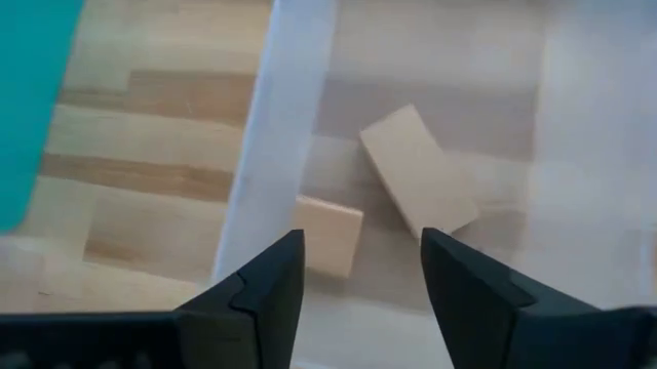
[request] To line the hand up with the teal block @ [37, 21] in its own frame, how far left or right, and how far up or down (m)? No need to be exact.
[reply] Left 0.18 meters / up 0.08 meters
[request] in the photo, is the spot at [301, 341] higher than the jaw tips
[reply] No
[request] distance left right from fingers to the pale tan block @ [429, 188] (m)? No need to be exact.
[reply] Right 0.03 meters
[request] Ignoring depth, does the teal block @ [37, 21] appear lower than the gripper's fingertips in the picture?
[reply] No
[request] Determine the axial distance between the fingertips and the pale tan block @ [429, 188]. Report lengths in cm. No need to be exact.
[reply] 5 centimeters
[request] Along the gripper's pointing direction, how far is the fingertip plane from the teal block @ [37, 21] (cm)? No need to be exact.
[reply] 11 centimeters
